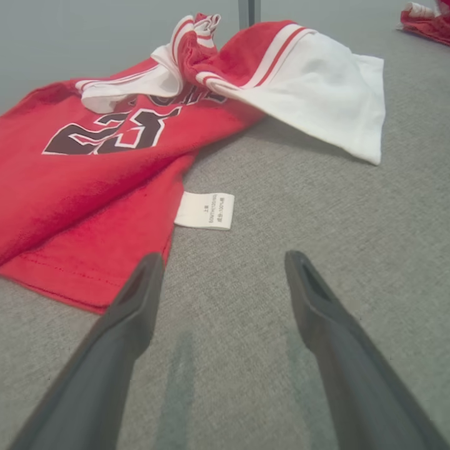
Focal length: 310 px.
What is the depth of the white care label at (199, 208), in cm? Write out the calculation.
True span ≈ 3.1 cm
Edges: (179, 207), (233, 212)
Apparent span = √((233 − 179)² + (212 − 207)²) = 54 px
Depth = focal length × true span / apparent span = 310 × 3.1 / 54 = 17.8 cm
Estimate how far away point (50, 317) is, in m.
0.139
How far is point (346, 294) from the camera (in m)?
0.143
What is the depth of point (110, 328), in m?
0.072
